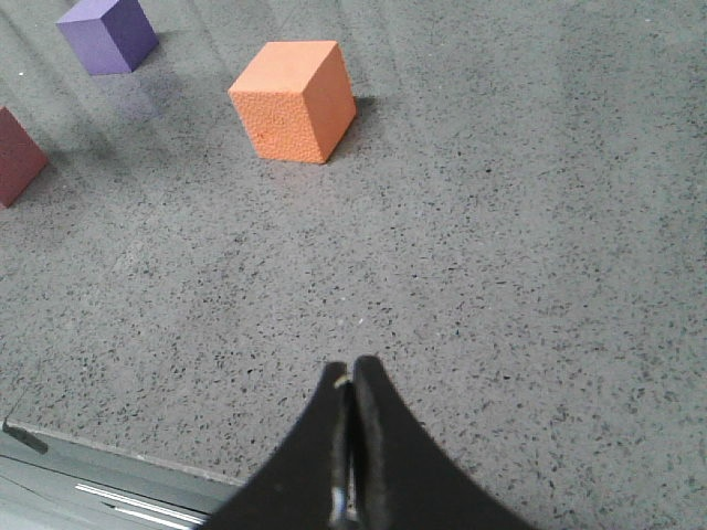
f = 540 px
Input: If you sort the orange cube at pixel column 293, row 98 and the pink cube at pixel column 23, row 159 by negative x ascending, which is at index 0, the pink cube at pixel column 23, row 159 or the orange cube at pixel column 293, row 98?
Output: the orange cube
Input: If I tell a helper to swap the orange cube at pixel column 293, row 98 with the pink cube at pixel column 23, row 159, in which direction would they carry the orange cube at pixel column 293, row 98 across the image, left or right?
Output: left
Input: Assuming identical actual sizes, which would cover fewer pixels: the orange cube at pixel column 293, row 98 or the purple cube at pixel column 108, row 33?
Output: the purple cube
Input: Pulled directly away from the camera, would the purple cube at pixel column 108, row 33 lead the way ahead of the orange cube at pixel column 293, row 98?
Output: yes
